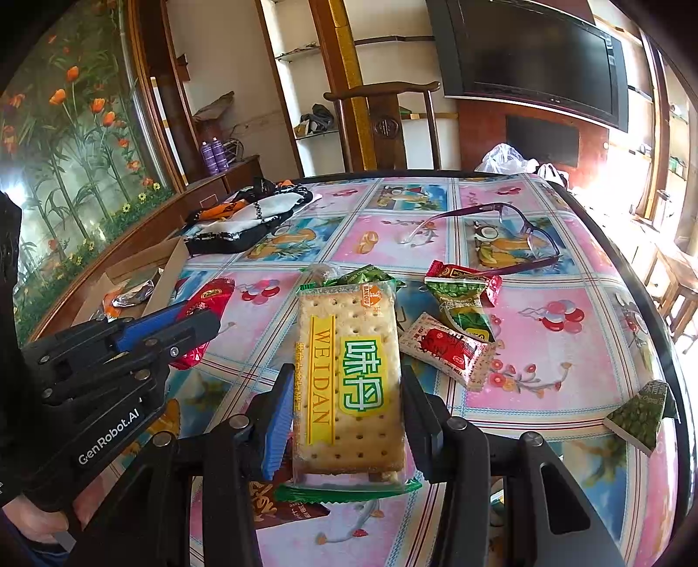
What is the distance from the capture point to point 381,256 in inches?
11.49

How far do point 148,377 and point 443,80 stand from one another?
148.2 cm

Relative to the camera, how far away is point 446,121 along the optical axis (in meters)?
1.150

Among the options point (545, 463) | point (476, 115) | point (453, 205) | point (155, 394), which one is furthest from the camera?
point (476, 115)

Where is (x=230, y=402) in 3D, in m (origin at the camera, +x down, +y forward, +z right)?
(0.078, 0.183, -0.087)

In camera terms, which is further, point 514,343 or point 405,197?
point 405,197

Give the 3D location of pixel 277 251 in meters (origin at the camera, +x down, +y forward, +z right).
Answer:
(-0.067, 0.350, -0.090)

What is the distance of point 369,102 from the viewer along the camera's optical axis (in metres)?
0.842

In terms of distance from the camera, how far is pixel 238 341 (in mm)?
233

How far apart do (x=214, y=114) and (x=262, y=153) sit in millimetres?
449

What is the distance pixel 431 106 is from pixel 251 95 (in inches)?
46.62

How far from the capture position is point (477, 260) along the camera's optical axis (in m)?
0.257

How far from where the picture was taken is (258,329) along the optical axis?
240 mm

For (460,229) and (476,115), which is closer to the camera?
(460,229)

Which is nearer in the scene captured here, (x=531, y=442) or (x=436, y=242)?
(x=531, y=442)

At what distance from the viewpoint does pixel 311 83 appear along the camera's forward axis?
1.127 metres

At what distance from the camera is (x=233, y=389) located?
0.192 meters

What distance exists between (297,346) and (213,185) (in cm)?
152.4

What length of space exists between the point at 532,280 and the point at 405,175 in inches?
14.93

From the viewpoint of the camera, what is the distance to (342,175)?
1.823 feet

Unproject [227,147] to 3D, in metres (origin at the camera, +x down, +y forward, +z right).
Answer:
(-0.968, 1.370, -0.738)

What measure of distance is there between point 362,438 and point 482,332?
0.120 metres

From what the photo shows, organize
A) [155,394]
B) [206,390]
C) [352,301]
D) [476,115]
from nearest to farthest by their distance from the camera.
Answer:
1. [155,394]
2. [352,301]
3. [206,390]
4. [476,115]
